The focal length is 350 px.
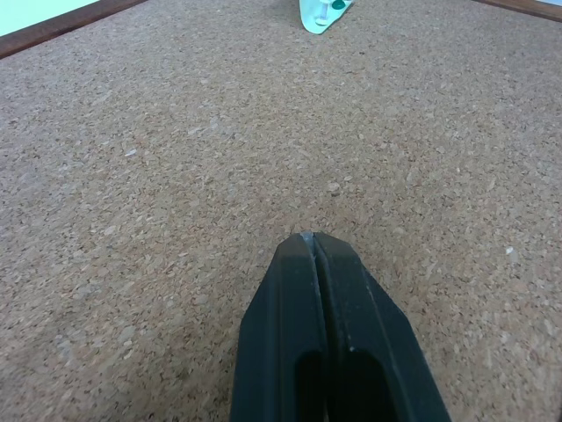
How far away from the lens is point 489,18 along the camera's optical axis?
0.208m

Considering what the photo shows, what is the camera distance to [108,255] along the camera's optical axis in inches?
4.06

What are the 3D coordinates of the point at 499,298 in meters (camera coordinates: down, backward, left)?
(0.024, -0.097, -0.062)

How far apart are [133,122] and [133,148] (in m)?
0.017

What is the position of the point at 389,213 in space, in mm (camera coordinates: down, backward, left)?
(0, -115, -36)

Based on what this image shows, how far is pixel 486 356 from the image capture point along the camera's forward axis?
0.087 m

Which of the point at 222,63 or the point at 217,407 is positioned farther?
the point at 222,63

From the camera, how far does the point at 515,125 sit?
145 millimetres

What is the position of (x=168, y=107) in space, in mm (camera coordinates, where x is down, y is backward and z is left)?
(-46, -148, 49)

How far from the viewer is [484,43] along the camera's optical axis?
0.189 meters

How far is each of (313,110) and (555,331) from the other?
0.112 m

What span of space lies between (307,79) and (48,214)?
0.397ft

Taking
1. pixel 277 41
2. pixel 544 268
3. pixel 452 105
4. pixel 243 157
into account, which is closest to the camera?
pixel 544 268

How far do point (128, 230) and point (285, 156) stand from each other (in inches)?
2.40

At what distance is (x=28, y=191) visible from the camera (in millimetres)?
118

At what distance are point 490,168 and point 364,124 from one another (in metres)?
0.050

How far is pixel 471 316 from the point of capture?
0.093m

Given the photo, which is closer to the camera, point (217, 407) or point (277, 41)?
point (217, 407)

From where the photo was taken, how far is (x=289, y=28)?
195mm

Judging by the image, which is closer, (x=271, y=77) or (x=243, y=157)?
(x=243, y=157)

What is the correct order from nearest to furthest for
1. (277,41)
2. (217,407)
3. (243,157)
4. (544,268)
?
(217,407)
(544,268)
(243,157)
(277,41)

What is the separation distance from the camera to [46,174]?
123 millimetres
